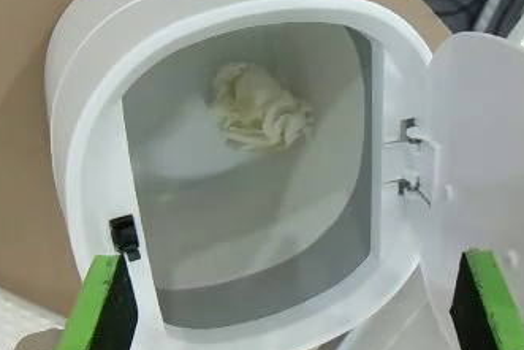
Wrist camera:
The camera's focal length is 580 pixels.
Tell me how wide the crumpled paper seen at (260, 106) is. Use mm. 52 mm.
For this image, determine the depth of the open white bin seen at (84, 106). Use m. 0.147 m.
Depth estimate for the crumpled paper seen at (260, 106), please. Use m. 0.286 m.
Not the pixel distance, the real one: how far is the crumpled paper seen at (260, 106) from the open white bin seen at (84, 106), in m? 0.143 m.
